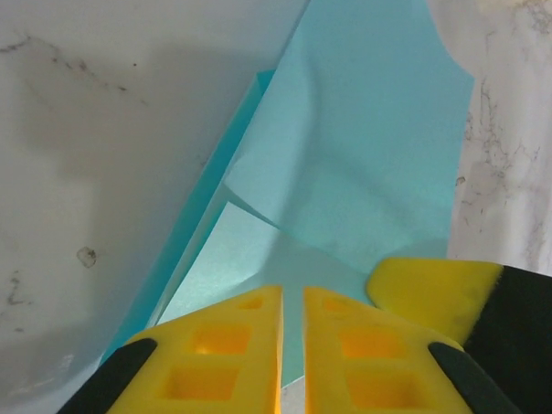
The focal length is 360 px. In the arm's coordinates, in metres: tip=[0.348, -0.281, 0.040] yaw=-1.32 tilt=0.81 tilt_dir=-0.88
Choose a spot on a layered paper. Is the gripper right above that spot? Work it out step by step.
Layered paper: pixel (364, 140)
Where the gripper would land: (233, 272)
Gap right in the image ≈ 0.065 m
Gap up in the image ≈ 0.040 m
Image right, in the arm's axes = (cos(yaw), sin(yaw)) = (cos(-1.32), sin(-1.32)) = (0.248, -0.969)
Image up, in the arm's axes = (-sin(yaw), cos(yaw)) = (0.969, 0.248)
Move = gap right × image right + gap up × image up = 0.065 × (0.248, -0.969) + 0.040 × (0.969, 0.248) = (0.055, -0.053) m
New position = tip + move = (0.348, -0.281) + (0.055, -0.053) = (0.403, -0.334) m
Length of the move = √(0.055² + (-0.053)²) = 0.076 m
Lined up (within 0.02 m)? 0.076 ≥ 0.02, so no
